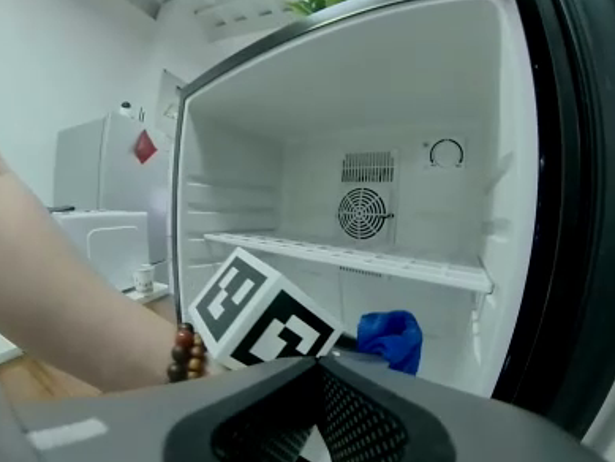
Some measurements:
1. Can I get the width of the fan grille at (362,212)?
78 mm
